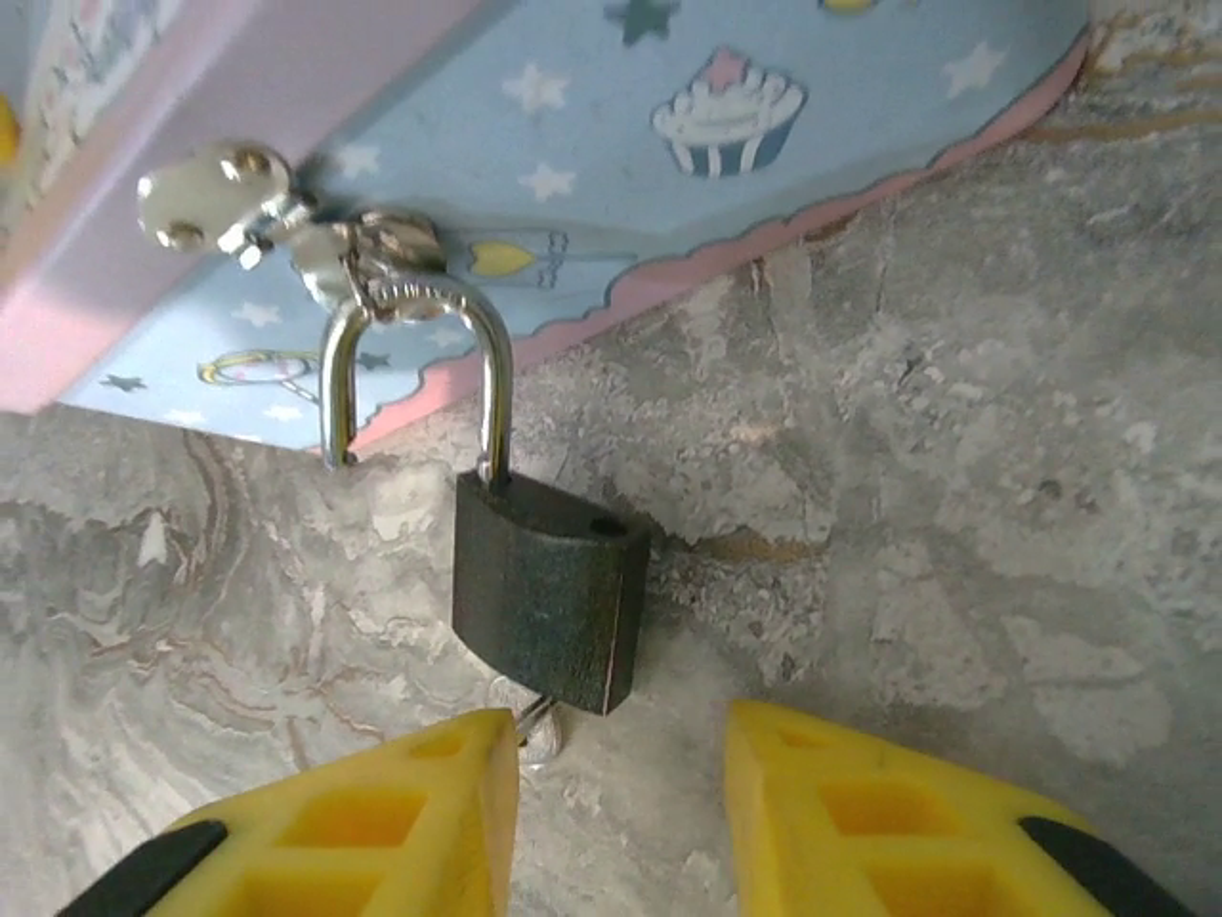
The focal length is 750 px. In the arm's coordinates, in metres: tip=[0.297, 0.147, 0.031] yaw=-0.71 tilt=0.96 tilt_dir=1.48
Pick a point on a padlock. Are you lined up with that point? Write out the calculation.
Padlock: at (545, 593)
Spot straight below the gripper: (697, 733)
Offset right in the picture ≈ -0.008 m
Offset up in the picture ≈ 0.020 m
Picture right, in the arm's axes = (cos(yaw), sin(yaw)) = (cos(-0.71), sin(-0.71)) = (0.758, -0.652)
Picture up, in the arm's axes = (-sin(yaw), cos(yaw)) = (0.652, 0.758)
Move = offset right × picture right + offset up × picture up = -0.008 × (0.758, -0.652) + 0.020 × (0.652, 0.758) = (0.007, 0.020) m
New position = tip + move = (0.297, 0.147) + (0.007, 0.020) = (0.304, 0.167) m
Length of the move = √(0.007² + 0.020²) = 0.021 m
Lined up (within 0.02 m)? 0.021 ≥ 0.02, so no
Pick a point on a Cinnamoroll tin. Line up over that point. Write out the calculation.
Cinnamoroll tin: at (573, 115)
Spot straight below the gripper: (697, 733)
Offset right in the picture ≈ 0.019 m (as if seen from straight overhead; perspective puts the point's pixel left of the landing spot)
Offset up in the picture ≈ 0.065 m
Picture right, in the arm's axes = (cos(yaw), sin(yaw)) = (cos(-0.71), sin(-0.71)) = (0.758, -0.652)
Picture up, in the arm's axes = (-sin(yaw), cos(yaw)) = (0.652, 0.758)
Move = offset right × picture right + offset up × picture up = 0.019 × (0.758, -0.652) + 0.065 × (0.652, 0.758) = (0.057, 0.037) m
New position = tip + move = (0.297, 0.147) + (0.057, 0.037) = (0.354, 0.184) m
Length of the move = √(0.057² + 0.037²) = 0.068 m
Lined up already (within 0.02 m)? 0.068 ≥ 0.02, so no
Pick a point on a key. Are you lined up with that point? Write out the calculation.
Key: at (541, 730)
Spot straight below the gripper: (697, 733)
Offset right in the picture ≈ -0.030 m
Offset up in the picture ≈ 0.000 m
Picture right, in the arm's axes = (cos(yaw), sin(yaw)) = (cos(-0.71), sin(-0.71)) = (0.758, -0.652)
Picture up, in the arm's axes = (-sin(yaw), cos(yaw)) = (0.652, 0.758)
Move = offset right × picture right + offset up × picture up = -0.030 × (0.758, -0.652) + 0.000 × (0.652, 0.758) = (-0.023, 0.020) m
New position = tip + move = (0.297, 0.147) + (-0.023, 0.020) = (0.274, 0.167) m
Length of the move = √((-0.023)² + 0.020²) = 0.030 m
Lined up (within 0.02 m)? 0.030 ≥ 0.02, so no
